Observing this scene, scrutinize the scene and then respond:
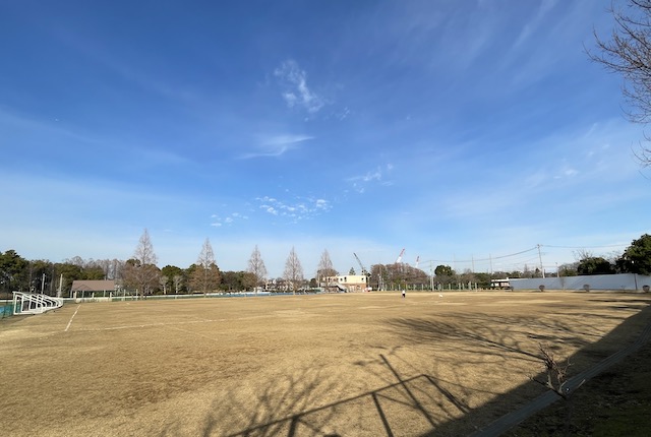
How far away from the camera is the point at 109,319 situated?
24250 millimetres

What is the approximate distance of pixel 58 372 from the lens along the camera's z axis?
9.07 meters

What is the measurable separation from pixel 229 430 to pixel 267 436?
689 mm

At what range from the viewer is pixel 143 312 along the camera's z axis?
30938 millimetres

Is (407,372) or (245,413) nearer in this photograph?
(245,413)

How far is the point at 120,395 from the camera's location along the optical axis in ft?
23.0

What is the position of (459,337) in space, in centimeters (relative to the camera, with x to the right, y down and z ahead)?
(498, 445, 1298)

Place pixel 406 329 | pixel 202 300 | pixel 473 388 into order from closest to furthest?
pixel 473 388 → pixel 406 329 → pixel 202 300

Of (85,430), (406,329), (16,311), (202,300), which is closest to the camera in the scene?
(85,430)

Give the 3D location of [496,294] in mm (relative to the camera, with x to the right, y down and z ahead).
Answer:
(28248, 12490, 57500)

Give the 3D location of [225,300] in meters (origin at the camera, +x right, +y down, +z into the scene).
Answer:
(-16.39, 13.39, 57.06)

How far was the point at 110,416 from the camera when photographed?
19.5 feet

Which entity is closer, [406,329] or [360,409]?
[360,409]

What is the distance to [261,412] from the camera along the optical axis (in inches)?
233

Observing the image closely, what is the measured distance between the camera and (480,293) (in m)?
65.3

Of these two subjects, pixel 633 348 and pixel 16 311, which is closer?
pixel 633 348

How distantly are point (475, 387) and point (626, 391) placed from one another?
8.39 feet

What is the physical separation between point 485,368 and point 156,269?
8117 centimetres

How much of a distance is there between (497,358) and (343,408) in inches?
223

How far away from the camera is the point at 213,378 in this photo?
812 centimetres

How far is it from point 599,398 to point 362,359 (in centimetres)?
525

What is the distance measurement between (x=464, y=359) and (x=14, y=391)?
10.6 meters

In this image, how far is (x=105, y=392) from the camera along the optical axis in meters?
7.22
